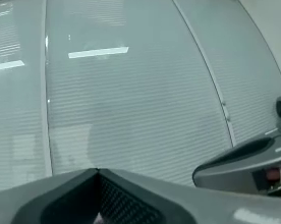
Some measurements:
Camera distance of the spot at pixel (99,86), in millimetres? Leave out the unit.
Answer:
808
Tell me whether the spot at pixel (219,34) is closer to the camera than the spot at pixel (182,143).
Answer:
nope
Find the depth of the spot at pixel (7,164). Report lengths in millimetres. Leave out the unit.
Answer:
579
